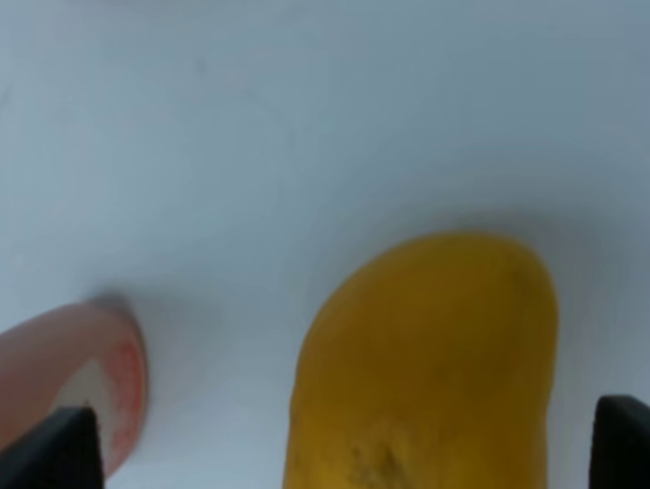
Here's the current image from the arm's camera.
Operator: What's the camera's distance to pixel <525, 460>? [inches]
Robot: About 5.5 inches
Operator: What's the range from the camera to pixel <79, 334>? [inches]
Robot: About 7.4 inches
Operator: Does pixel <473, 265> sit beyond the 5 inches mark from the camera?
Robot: Yes
